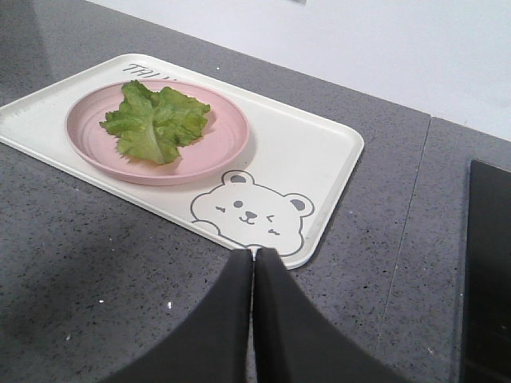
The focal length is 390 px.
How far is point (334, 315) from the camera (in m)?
0.31
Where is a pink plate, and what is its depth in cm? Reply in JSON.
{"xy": [224, 139], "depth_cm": 46.2}
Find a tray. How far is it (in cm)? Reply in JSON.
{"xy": [274, 199], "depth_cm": 40.6}
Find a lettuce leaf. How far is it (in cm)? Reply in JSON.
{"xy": [153, 124], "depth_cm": 43.5}
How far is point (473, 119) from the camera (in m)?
0.60
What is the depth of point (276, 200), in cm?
40.4
